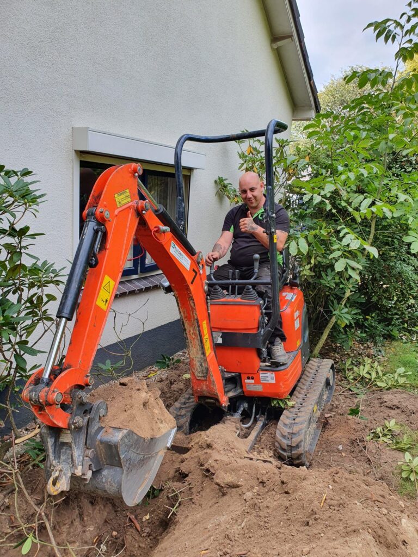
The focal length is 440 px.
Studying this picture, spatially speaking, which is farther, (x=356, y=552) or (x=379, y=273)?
(x=379, y=273)

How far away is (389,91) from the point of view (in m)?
6.06

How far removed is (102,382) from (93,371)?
435mm

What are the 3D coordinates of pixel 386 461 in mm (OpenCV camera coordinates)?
(1444, 1493, 3625)

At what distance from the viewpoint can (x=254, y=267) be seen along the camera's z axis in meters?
3.88

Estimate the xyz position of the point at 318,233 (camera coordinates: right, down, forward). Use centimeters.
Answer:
(121, -50, 491)

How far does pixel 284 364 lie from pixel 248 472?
1.10 m

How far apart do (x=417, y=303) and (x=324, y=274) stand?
7.60 ft

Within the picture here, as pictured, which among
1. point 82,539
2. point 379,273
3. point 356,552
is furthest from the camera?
point 379,273

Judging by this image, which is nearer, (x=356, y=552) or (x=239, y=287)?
(x=356, y=552)

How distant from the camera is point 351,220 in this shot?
19.6ft

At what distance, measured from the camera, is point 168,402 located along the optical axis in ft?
14.4

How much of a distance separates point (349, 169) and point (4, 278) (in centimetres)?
371

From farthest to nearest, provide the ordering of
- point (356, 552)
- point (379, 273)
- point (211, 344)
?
1. point (379, 273)
2. point (211, 344)
3. point (356, 552)

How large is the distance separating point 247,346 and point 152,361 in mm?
2513

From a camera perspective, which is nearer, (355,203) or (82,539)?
(82,539)

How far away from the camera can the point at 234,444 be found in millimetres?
3244

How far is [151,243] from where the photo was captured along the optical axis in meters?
2.61

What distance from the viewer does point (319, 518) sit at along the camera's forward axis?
2.30m

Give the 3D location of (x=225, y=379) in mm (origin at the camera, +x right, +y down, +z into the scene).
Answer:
(140, 853, 3756)

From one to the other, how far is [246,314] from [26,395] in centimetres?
203

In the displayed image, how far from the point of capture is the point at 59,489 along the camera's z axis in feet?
6.17

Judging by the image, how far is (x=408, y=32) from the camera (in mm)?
4637
